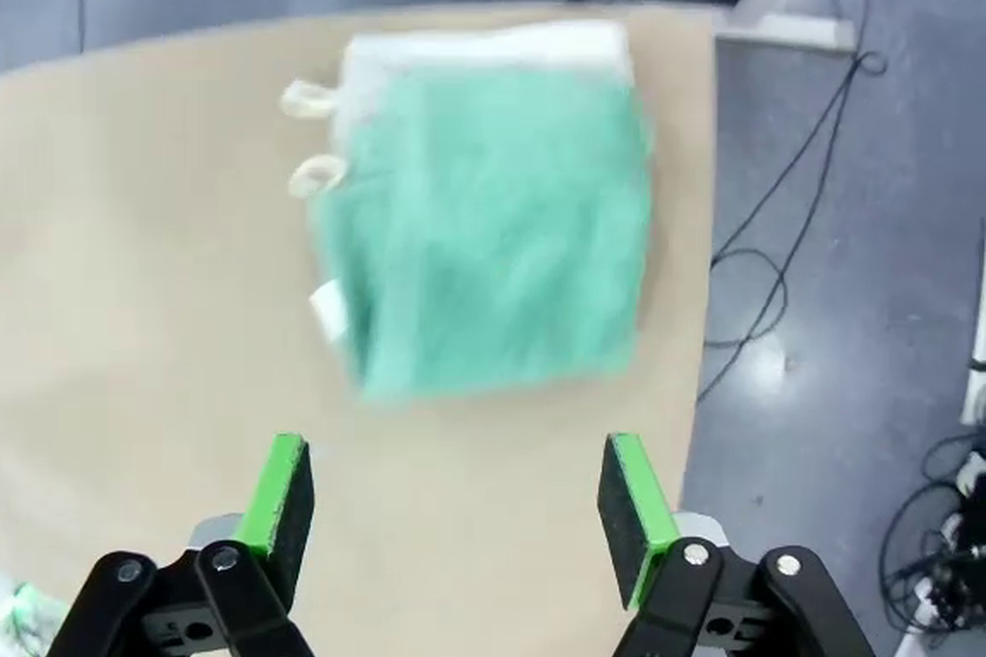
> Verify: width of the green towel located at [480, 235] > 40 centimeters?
no
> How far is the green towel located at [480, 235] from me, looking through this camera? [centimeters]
32.2 centimeters
